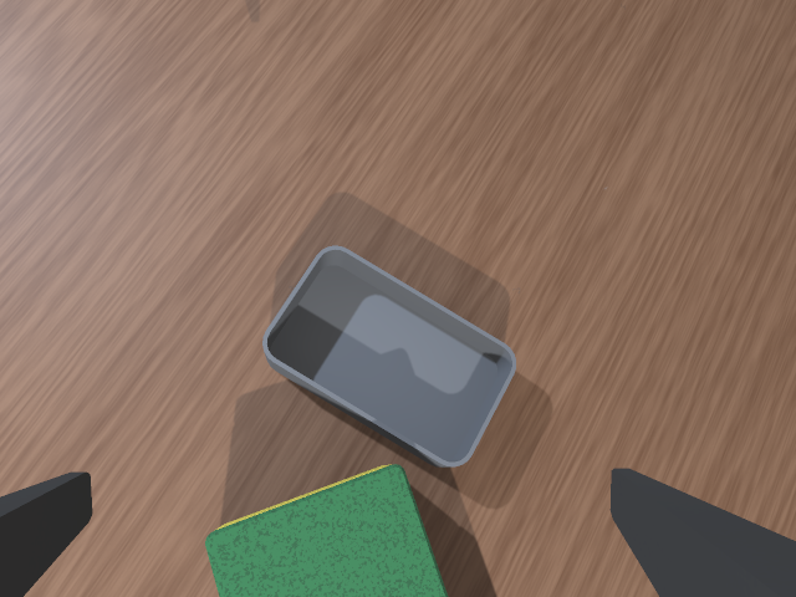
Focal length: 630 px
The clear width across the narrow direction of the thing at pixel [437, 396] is 49 mm.
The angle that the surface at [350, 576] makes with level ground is 0°.
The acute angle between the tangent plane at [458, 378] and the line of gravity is 90°.
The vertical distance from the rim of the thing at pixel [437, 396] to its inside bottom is 20 mm.
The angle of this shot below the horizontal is 73°.
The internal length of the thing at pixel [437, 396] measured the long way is 86 mm.
